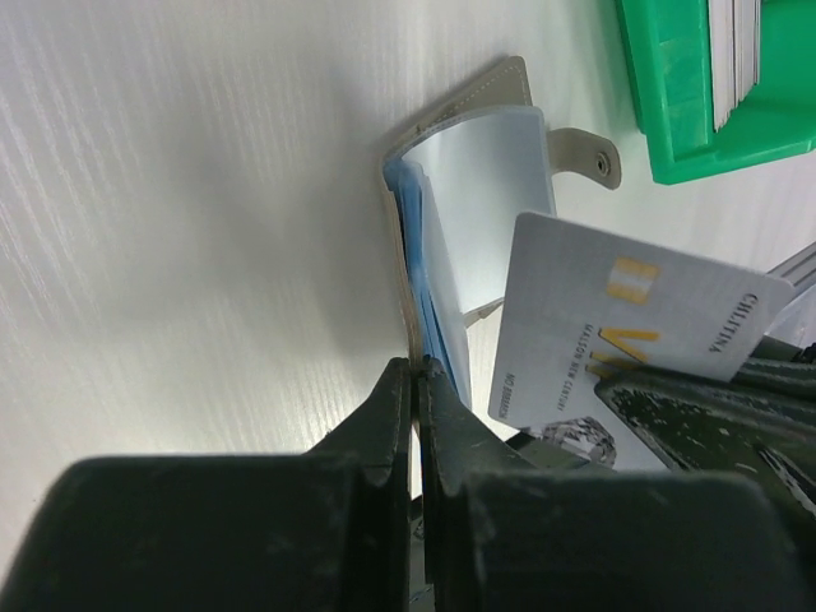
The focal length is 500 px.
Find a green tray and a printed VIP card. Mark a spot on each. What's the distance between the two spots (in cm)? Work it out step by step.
Green tray: at (772, 126), depth ≈ 23.4 cm
Printed VIP card: at (599, 302), depth ≈ 11.6 cm
Offset across the image ≈ 15.3 cm
Depth offset = 23.4 − 11.6 = 11.8 cm
Straight-line distance = √(offset across the image² + depth offset²) = √(15.3² + 11.8²) = 19.3 cm
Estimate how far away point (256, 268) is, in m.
0.17
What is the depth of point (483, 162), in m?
0.19
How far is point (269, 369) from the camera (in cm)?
18.8
